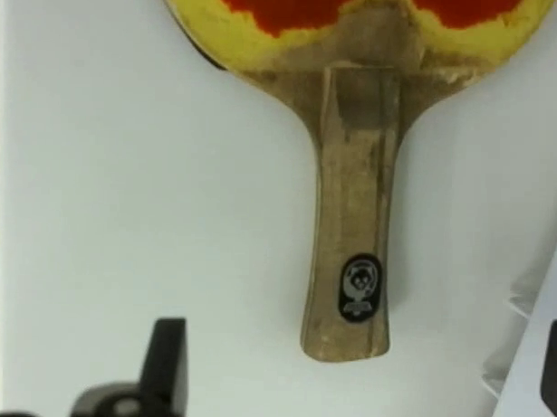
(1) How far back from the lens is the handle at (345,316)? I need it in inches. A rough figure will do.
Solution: approximately 9 in
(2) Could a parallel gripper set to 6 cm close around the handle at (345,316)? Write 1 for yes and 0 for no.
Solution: 1
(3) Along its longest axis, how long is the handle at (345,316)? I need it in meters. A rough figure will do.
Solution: approximately 0.10 m
